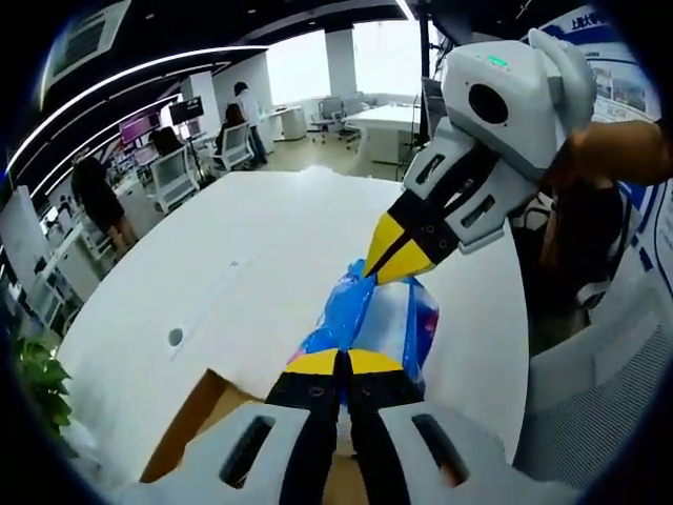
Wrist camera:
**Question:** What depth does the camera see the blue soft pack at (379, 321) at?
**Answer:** roughly 13.5 centimeters

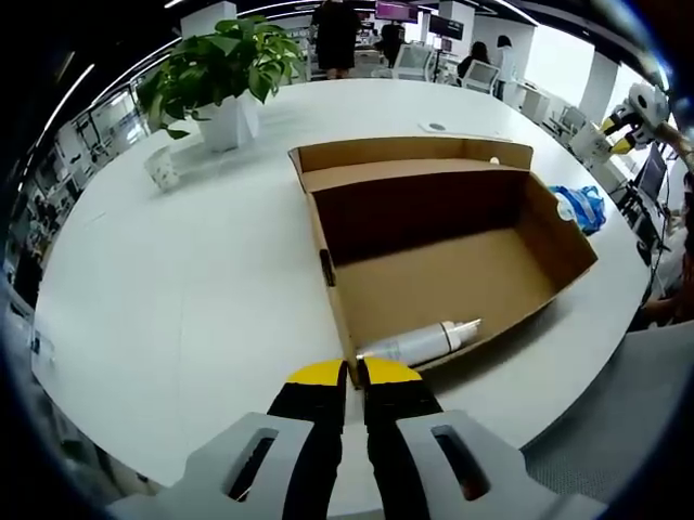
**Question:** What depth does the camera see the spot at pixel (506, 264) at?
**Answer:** roughly 25.0 centimeters

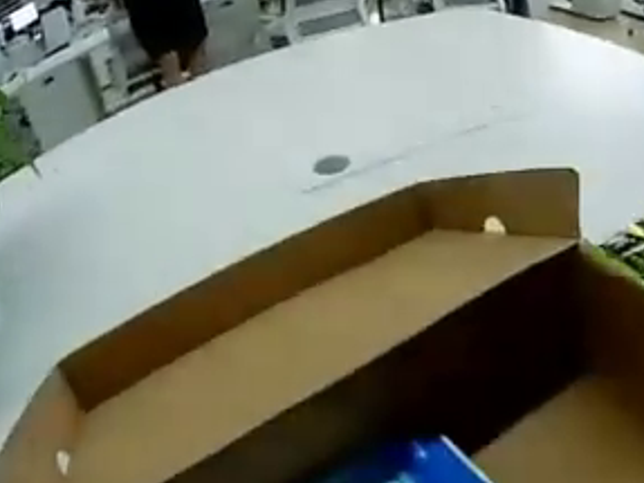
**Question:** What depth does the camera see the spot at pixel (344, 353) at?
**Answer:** roughly 20.5 centimeters

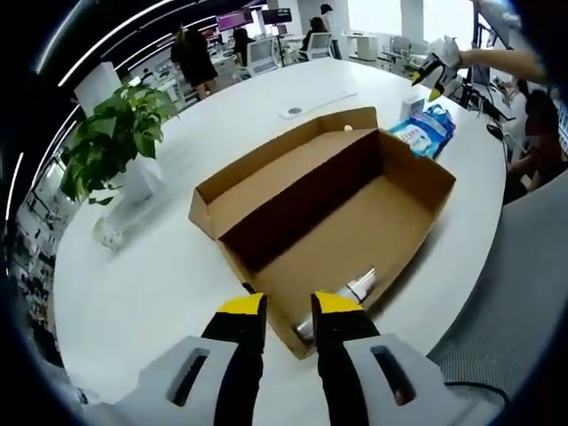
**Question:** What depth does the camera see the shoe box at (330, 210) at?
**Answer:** roughly 29.5 centimeters

